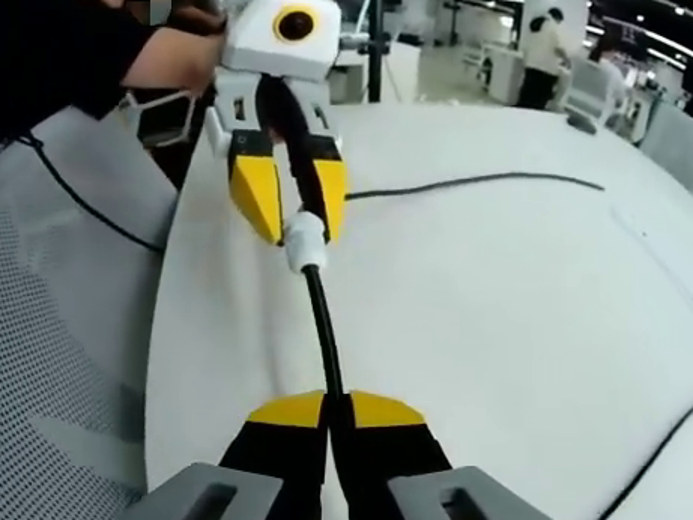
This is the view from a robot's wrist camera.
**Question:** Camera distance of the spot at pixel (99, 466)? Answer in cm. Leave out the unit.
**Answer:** 12.2

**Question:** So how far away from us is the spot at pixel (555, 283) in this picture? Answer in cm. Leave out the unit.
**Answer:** 25.6

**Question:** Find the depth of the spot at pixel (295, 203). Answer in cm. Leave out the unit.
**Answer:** 33.5

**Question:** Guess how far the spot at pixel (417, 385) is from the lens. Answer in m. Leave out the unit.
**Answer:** 0.191

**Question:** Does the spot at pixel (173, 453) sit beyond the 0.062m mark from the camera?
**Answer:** Yes.

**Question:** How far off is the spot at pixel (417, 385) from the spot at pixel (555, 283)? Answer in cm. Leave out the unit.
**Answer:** 17.5

